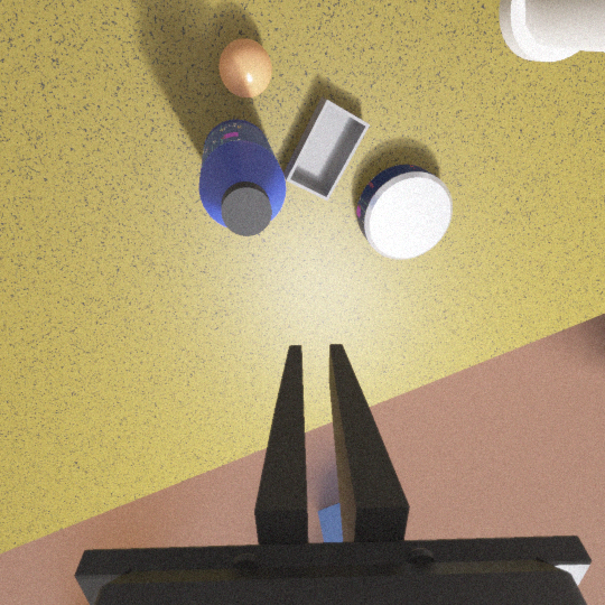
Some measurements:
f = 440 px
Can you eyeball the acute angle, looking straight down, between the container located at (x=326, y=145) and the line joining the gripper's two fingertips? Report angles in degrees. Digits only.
60
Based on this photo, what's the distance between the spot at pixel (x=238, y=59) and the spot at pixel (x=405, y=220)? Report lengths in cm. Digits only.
19.3
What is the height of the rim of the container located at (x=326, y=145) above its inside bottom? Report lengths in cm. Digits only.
1.9
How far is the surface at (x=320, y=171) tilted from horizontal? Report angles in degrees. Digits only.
0
